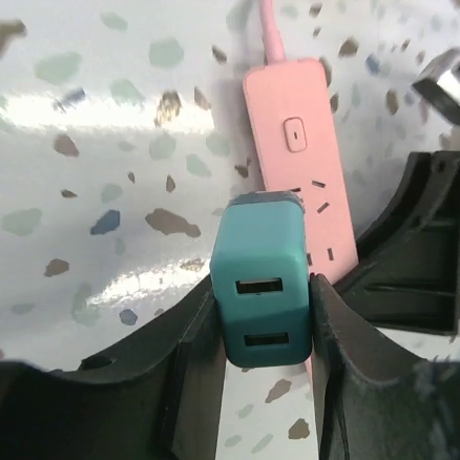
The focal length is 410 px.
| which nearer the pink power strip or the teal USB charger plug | The teal USB charger plug |
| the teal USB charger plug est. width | 1 inch |
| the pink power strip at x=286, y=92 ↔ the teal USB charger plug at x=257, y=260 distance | 5 inches |
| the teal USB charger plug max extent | 2 inches |
